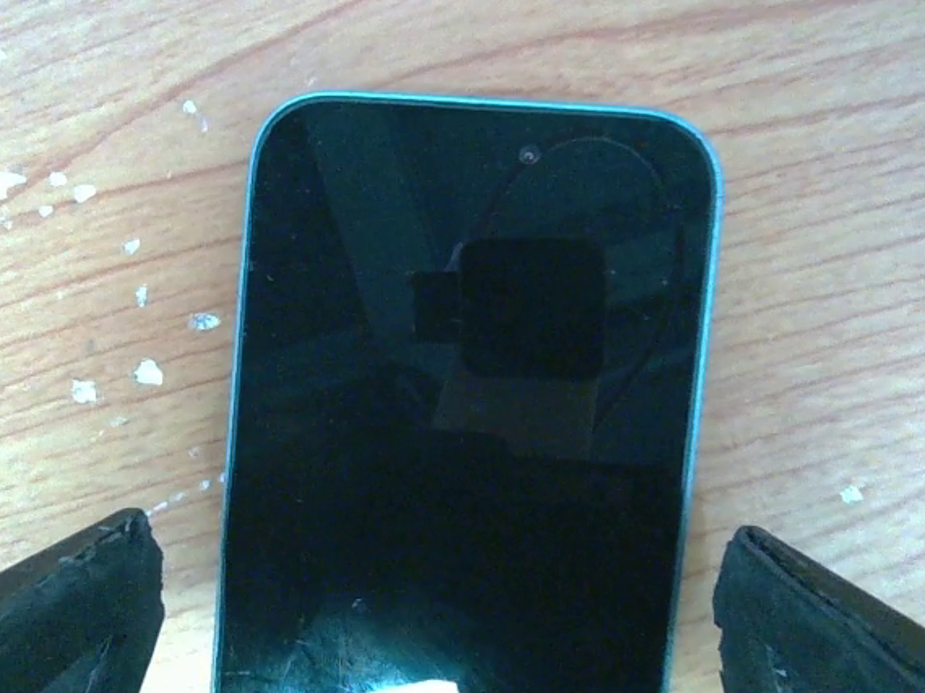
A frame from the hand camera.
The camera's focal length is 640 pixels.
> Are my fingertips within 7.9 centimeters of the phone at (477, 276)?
yes
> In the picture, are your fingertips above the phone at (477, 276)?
no
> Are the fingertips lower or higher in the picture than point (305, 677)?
higher
